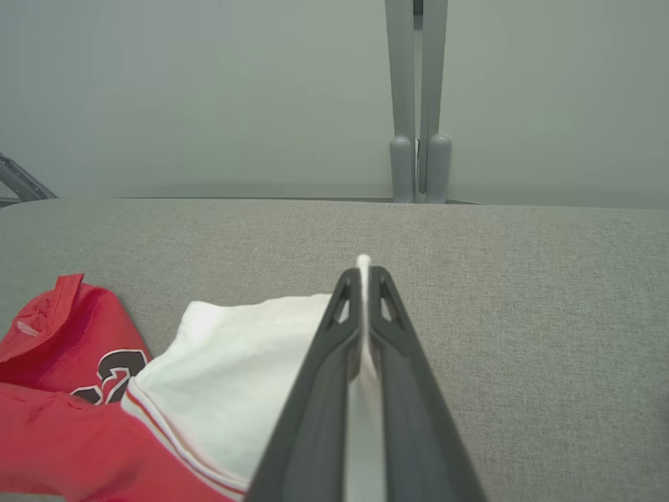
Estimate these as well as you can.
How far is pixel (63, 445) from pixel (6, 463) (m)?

About 0.043 m.

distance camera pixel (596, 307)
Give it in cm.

About 26.4 cm.

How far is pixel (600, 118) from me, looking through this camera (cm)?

About 51.3 cm.

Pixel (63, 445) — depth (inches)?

About 7.3 in.

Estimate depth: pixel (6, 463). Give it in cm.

About 19.1 cm.

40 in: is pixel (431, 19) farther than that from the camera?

No.

